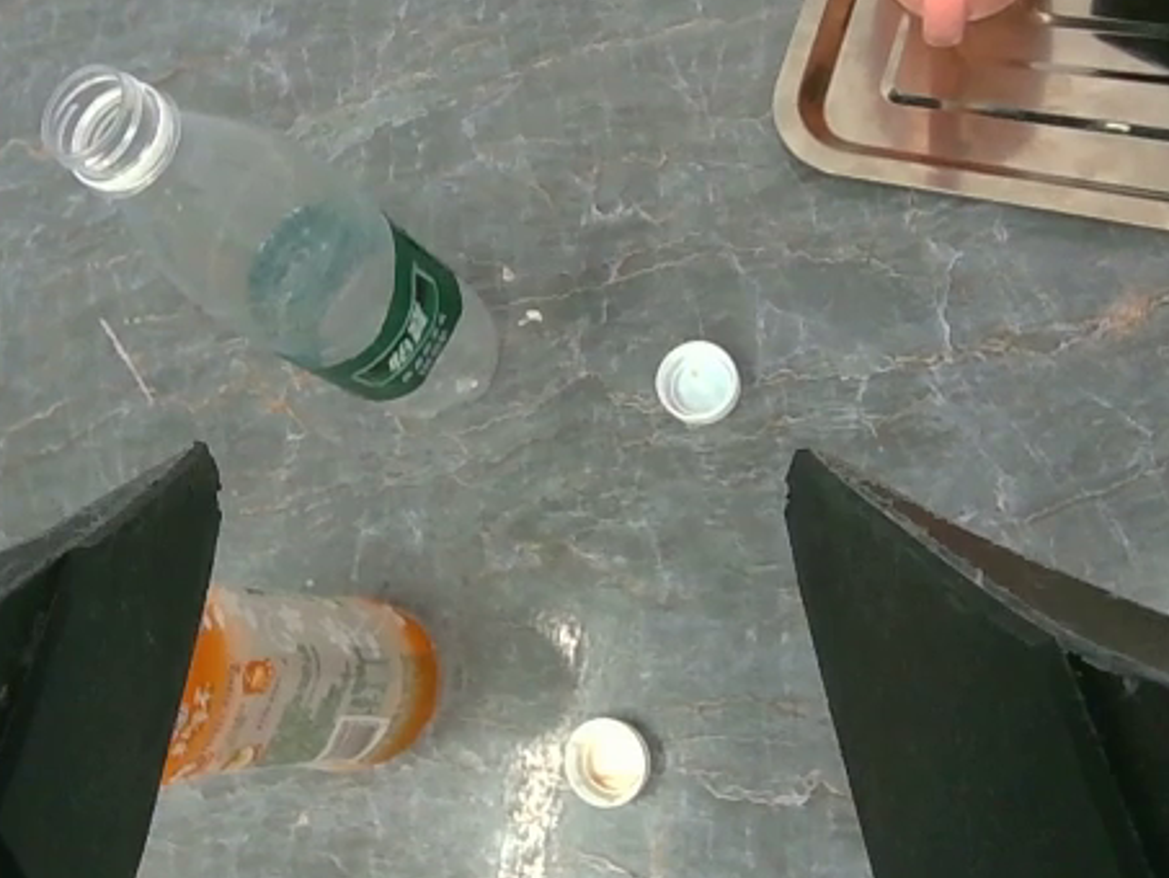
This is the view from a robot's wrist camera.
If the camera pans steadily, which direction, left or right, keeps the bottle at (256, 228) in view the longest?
left
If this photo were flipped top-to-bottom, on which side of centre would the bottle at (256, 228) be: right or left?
left
